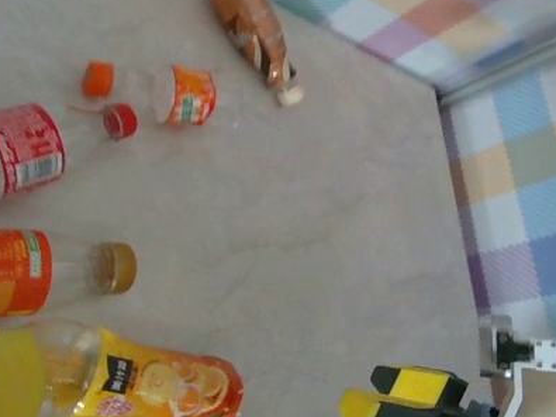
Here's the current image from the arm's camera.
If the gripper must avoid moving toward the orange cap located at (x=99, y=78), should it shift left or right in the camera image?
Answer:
Right
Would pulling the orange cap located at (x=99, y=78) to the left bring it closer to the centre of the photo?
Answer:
No
